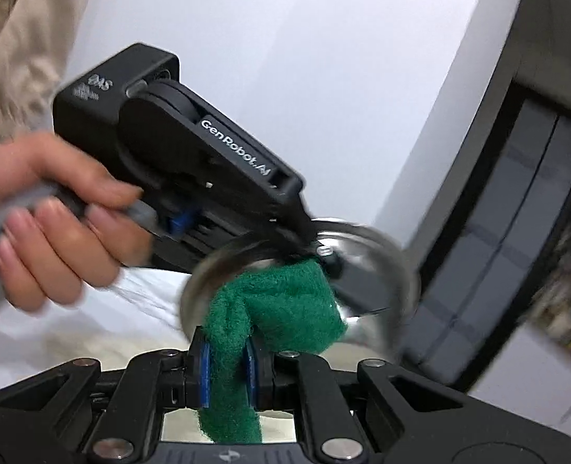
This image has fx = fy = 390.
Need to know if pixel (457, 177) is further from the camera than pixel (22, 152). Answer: Yes.
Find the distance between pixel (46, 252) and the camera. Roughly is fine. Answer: About 156 millimetres.
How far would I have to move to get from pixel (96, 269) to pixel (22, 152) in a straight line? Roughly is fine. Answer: About 73 millimetres.
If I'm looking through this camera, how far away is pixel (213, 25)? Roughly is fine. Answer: About 803 millimetres.
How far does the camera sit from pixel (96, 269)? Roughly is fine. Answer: About 171 millimetres.
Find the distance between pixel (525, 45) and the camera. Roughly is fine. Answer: About 2045 millimetres.
